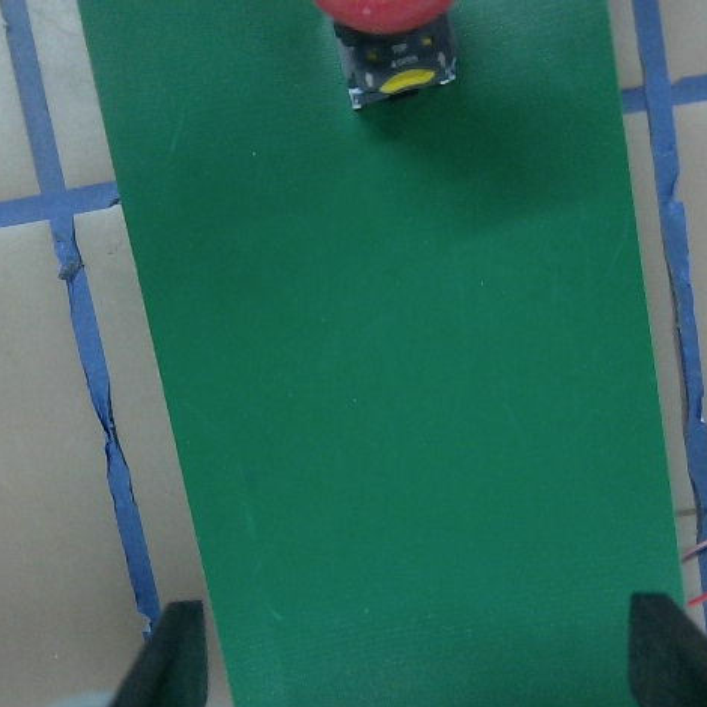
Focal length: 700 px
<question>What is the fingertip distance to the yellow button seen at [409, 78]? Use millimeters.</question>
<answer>136 mm</answer>
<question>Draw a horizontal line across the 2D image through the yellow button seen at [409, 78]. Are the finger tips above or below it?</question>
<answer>below</answer>
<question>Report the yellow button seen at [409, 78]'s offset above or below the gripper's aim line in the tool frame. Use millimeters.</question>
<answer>130 mm up</answer>
